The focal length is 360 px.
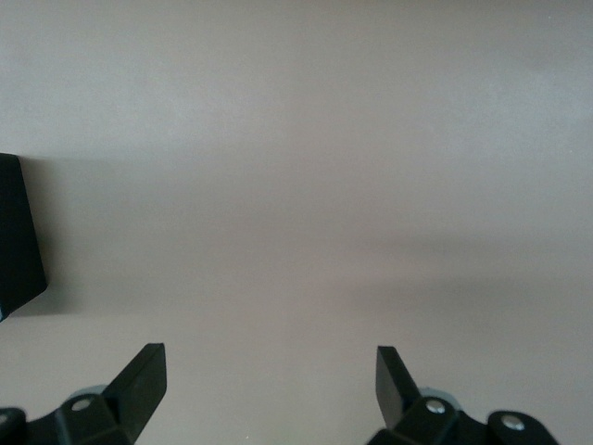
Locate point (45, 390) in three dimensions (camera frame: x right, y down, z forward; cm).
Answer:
(-43.6, 28.7, 61.2)

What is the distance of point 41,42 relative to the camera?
1.692ft

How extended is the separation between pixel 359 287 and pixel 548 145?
1.164ft

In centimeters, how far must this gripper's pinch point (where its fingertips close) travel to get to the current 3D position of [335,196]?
40.4

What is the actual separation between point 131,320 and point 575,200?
2.395 feet

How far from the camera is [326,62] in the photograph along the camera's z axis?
51.6 centimetres

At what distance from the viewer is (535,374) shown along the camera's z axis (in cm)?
59.5

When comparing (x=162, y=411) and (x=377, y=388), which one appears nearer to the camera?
(x=377, y=388)

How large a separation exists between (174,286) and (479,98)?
54.7 cm

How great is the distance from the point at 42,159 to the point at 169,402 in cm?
44.6

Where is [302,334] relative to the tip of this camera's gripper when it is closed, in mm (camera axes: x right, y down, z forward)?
(17, 121, 425)

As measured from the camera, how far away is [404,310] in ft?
1.900

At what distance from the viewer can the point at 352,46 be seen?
511mm

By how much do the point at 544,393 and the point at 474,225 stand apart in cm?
32.2

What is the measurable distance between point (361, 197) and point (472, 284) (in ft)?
0.745

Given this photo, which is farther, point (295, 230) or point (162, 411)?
point (162, 411)

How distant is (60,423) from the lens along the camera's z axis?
0.334 ft

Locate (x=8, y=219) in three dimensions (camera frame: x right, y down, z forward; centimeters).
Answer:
(-41.0, -0.7, 50.2)

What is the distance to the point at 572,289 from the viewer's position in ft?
1.868

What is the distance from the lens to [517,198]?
1.791 feet

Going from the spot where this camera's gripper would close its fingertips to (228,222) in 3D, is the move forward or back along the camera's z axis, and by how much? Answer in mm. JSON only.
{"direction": "forward", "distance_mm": 394}

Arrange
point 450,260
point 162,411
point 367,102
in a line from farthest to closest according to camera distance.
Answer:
point 162,411, point 450,260, point 367,102

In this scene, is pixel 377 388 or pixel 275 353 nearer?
pixel 377 388

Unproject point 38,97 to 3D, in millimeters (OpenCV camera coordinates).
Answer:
(-388, -188, 529)

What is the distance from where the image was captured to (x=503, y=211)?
21.63 inches

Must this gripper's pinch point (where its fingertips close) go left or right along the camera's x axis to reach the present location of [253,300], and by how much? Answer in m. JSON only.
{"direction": "left", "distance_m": 0.063}

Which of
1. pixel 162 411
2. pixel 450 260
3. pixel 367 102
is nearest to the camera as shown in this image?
pixel 367 102
